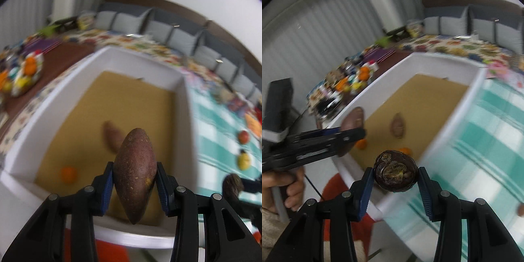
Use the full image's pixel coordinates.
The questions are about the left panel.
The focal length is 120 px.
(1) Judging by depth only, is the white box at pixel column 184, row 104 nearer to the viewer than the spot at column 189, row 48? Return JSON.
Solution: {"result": true}
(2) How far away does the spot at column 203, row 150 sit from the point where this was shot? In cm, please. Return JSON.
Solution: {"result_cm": 33.7}
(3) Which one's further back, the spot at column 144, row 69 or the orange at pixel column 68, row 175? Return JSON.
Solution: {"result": "spot at column 144, row 69"}
